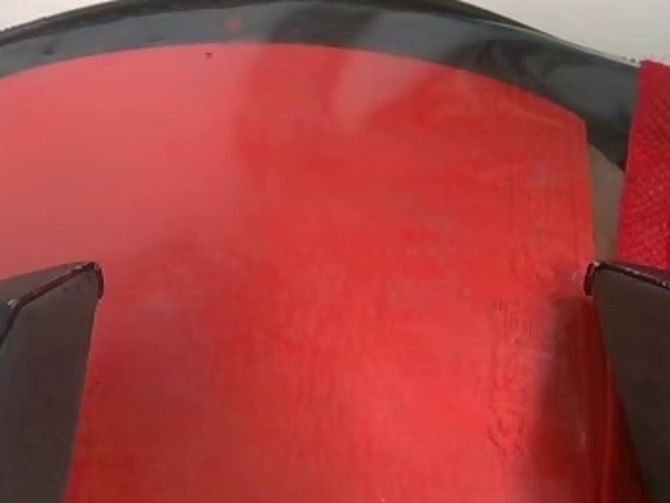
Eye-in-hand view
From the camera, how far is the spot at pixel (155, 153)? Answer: 13.7 cm
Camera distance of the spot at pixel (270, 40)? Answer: 14.7 cm
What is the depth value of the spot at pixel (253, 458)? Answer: 10.0 cm
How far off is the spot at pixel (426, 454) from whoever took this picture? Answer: 9.8 cm
